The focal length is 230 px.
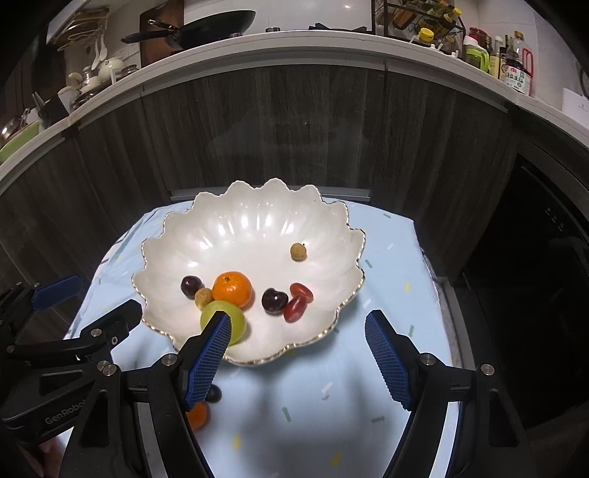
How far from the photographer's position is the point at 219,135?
47.5 cm

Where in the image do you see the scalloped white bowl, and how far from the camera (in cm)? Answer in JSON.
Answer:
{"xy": [250, 224], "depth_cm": 35.5}

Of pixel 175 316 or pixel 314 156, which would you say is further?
pixel 314 156

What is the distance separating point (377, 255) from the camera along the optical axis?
0.32 metres

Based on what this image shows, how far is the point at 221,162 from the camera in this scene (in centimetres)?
53.0

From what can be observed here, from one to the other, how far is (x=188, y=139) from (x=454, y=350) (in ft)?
3.57

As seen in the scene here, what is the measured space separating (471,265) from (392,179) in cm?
42.8

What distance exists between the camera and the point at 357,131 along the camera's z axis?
44.7cm

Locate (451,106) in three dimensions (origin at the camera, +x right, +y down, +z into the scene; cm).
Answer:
(35.0, -33.6, 34.9)

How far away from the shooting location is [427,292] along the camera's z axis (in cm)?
26.3

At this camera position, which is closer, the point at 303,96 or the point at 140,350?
the point at 140,350

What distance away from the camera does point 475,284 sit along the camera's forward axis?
584 millimetres

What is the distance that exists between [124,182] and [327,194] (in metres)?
0.66

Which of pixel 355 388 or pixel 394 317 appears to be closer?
pixel 355 388

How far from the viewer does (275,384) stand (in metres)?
0.20

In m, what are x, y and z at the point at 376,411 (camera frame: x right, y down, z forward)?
(0.078, 0.157, 0.175)

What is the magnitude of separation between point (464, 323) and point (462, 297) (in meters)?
0.10

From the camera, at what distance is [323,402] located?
0.19 metres
